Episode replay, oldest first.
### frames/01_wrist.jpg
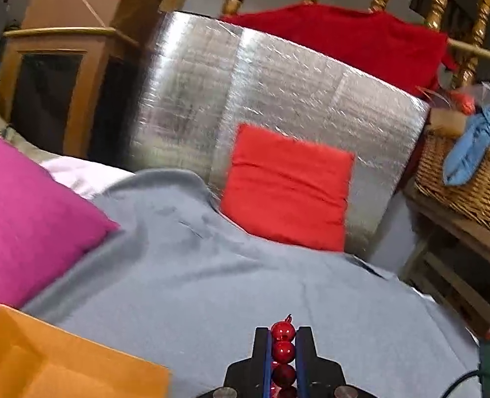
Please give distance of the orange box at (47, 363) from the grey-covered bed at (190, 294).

24.7 cm

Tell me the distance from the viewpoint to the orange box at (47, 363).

23.3 cm

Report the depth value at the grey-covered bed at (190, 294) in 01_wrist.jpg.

44.3 cm

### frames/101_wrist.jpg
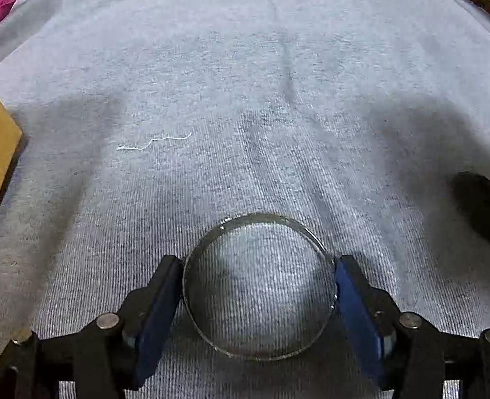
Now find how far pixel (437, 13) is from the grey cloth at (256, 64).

31.5 cm

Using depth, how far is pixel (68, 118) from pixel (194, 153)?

10.6 cm

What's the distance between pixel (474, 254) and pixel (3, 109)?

27.9 cm

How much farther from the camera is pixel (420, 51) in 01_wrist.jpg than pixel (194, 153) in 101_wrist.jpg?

75.3 cm

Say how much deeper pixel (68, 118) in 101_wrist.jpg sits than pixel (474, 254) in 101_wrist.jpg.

6.5 cm

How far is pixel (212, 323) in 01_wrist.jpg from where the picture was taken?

39.2 cm

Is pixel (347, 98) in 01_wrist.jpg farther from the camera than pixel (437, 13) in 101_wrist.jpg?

yes

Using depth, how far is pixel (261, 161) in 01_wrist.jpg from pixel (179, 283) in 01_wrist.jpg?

56.7 cm

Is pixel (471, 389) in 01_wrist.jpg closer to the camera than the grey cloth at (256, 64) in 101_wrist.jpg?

no

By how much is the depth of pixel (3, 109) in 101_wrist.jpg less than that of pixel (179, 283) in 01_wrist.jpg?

31.9 cm

